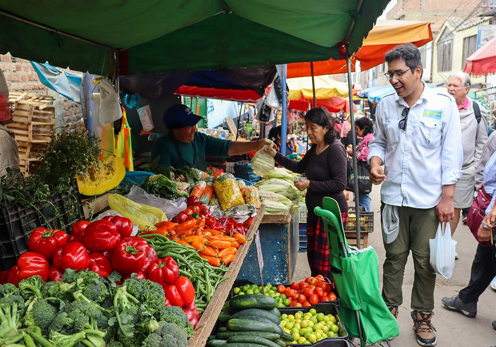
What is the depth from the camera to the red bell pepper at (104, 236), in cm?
202.3
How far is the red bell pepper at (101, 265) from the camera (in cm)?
196.7
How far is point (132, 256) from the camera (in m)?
2.006
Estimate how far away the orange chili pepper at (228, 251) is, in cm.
289.6
